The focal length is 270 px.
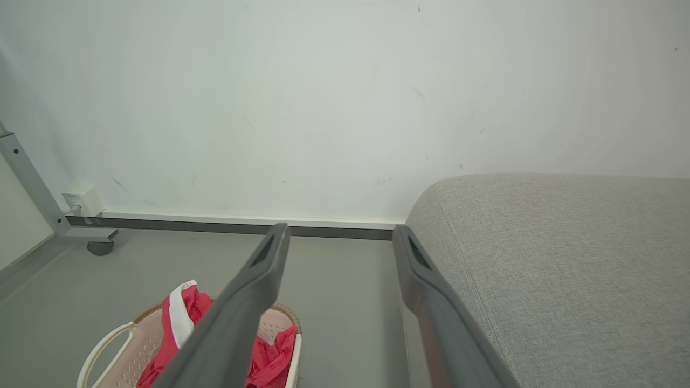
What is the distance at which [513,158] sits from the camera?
658 mm

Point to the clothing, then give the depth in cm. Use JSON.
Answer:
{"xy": [185, 312], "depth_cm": 44.9}

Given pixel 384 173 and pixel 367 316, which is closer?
pixel 367 316

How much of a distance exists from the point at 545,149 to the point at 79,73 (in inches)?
47.63

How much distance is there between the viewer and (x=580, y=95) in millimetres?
560

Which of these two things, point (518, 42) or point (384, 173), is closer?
point (518, 42)

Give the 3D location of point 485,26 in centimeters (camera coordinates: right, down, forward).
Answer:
(29.0, -38.5, 51.7)

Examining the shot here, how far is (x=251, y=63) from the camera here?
60.1 centimetres

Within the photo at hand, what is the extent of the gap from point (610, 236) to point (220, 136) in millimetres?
795

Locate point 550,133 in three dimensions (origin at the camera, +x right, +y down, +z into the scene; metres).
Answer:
(0.498, -0.196, 0.614)

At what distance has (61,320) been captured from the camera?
60.7 centimetres

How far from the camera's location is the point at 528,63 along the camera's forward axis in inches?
21.35

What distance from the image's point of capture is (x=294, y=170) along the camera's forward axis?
29.07 inches

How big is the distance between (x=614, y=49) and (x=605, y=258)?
0.560m

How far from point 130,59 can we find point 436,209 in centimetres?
79.5

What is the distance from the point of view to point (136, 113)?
27.24 inches

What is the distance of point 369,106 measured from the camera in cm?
62.8
